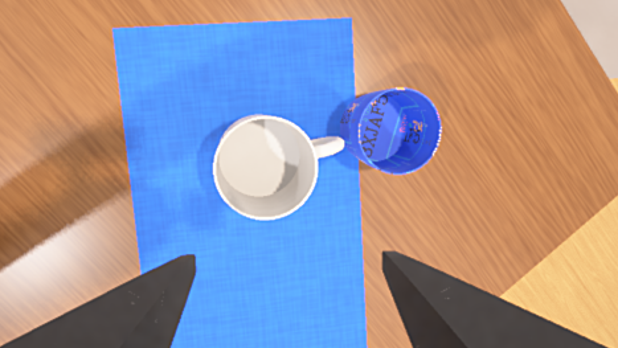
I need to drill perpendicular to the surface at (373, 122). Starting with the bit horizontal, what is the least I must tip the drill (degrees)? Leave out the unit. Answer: 90
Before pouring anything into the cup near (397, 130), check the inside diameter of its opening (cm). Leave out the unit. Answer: 7
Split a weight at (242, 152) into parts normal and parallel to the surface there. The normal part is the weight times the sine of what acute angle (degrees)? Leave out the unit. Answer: 90
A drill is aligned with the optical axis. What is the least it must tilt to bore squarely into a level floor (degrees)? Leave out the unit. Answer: 15
